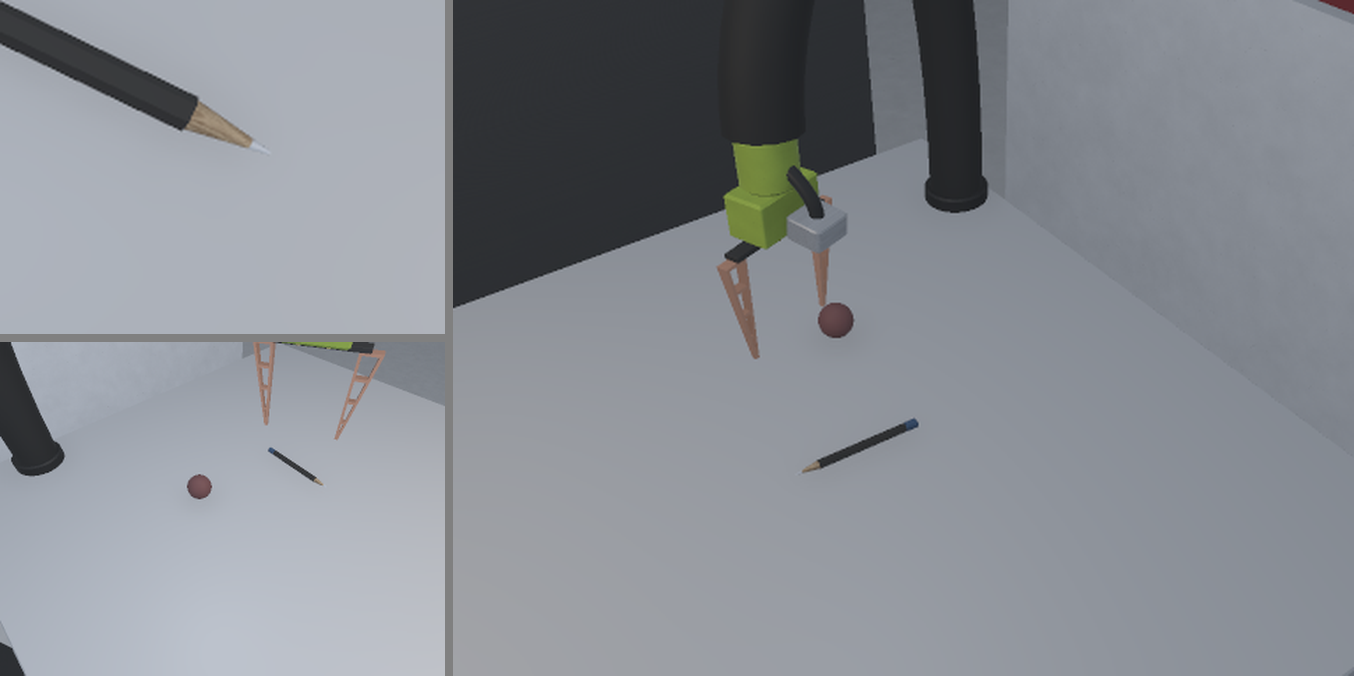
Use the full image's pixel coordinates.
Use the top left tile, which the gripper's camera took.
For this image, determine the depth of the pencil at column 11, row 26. 0.244 m
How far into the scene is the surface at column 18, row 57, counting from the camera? 0.254 m
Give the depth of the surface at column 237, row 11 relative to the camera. 0.268 m
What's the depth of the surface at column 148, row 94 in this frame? 0.253 m
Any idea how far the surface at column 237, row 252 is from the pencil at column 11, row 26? 0.091 m
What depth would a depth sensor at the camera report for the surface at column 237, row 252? 0.270 m
